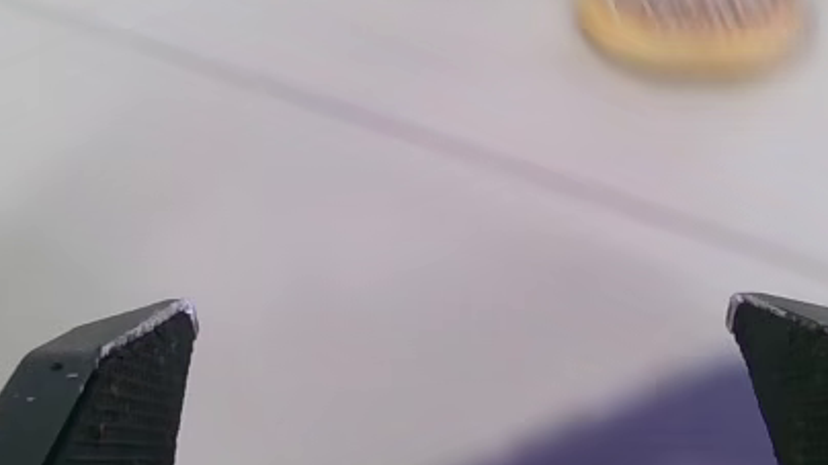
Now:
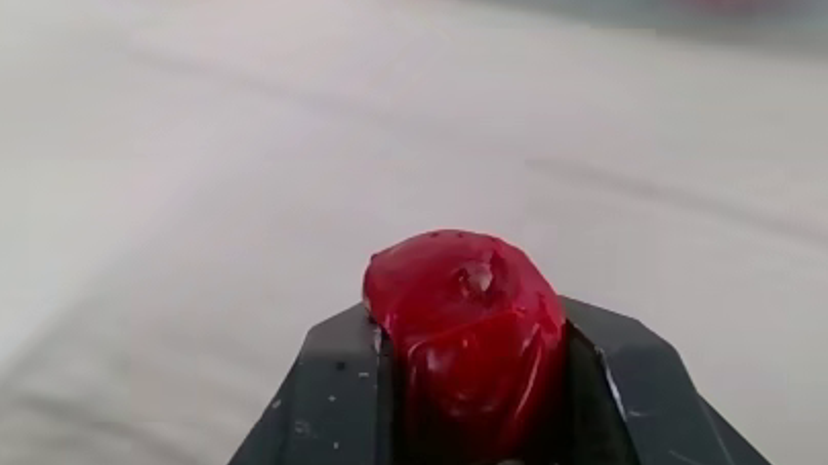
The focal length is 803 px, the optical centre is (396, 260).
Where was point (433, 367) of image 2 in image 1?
moved
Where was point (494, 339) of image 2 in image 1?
moved
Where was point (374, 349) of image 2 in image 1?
on the gripper
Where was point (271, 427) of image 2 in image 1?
on the gripper
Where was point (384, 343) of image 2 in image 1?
on the gripper
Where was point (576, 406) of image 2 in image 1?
on the gripper
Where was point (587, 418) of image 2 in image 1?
on the gripper
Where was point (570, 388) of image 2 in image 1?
on the gripper
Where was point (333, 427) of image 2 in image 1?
on the gripper
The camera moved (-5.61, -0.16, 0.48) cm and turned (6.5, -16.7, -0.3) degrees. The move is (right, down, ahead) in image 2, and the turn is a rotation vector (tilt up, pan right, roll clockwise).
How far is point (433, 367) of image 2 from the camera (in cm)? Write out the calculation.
Match in image 1: it moved, so can't triangulate
Depth ≈ 7.7 cm
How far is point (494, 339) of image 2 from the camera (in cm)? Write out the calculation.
Match in image 1: it moved, so can't triangulate
Depth ≈ 7.7 cm
